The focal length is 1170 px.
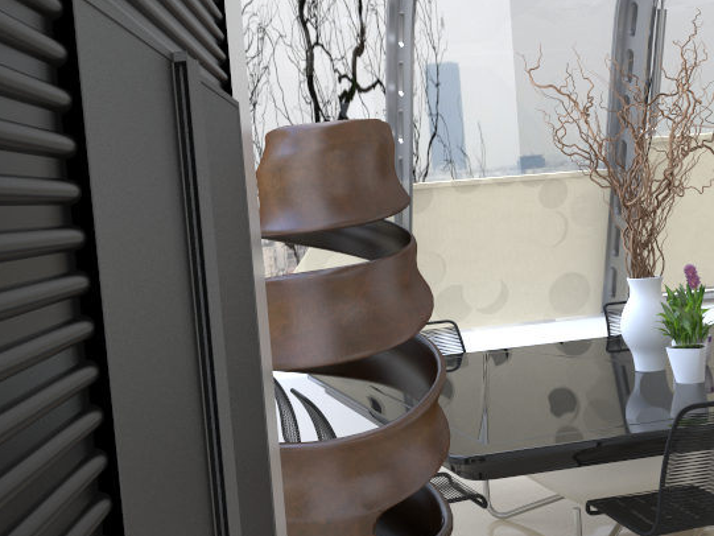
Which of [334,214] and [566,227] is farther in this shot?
[566,227]

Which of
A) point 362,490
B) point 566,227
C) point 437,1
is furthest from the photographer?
point 566,227

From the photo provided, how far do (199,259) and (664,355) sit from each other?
441cm

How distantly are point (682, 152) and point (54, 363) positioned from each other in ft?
15.2

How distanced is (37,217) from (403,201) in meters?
2.10

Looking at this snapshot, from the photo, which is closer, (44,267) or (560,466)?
(44,267)

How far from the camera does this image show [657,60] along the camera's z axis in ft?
24.4

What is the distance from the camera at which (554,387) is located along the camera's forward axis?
513 centimetres

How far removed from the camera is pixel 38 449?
66 cm

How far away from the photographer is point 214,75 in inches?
66.8

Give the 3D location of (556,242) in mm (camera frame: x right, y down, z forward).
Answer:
(1349, -173, 7923)

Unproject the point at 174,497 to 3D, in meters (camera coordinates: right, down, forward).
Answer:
(-0.16, 0.20, 1.03)

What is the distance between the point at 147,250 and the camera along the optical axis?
39.4 inches

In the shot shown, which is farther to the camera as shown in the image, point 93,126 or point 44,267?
point 93,126

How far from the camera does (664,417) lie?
429 centimetres

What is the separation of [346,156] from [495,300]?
5348mm

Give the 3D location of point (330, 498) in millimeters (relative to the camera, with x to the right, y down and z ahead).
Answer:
(-61, 533, 2693)

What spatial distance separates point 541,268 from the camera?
7956mm

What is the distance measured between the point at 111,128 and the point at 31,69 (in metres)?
0.17

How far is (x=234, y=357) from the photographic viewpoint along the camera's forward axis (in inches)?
59.9

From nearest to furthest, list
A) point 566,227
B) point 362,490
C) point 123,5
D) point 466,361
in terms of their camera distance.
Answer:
point 123,5 → point 362,490 → point 466,361 → point 566,227

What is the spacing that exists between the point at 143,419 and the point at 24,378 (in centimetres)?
27

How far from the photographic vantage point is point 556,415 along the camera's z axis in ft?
14.8
